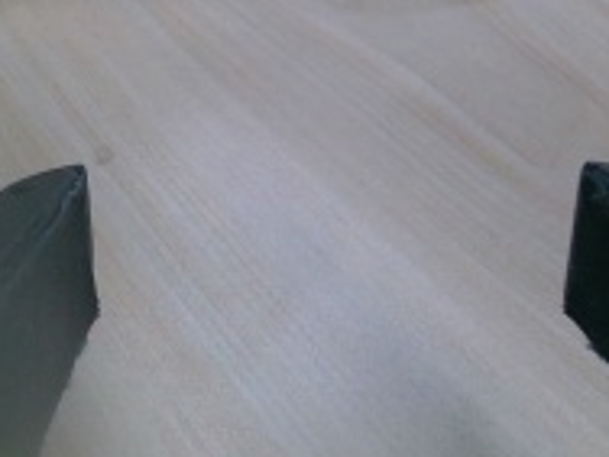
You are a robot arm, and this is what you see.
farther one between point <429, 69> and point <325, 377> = point <429, 69>
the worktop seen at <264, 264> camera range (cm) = 17
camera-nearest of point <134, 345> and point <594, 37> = point <134, 345>
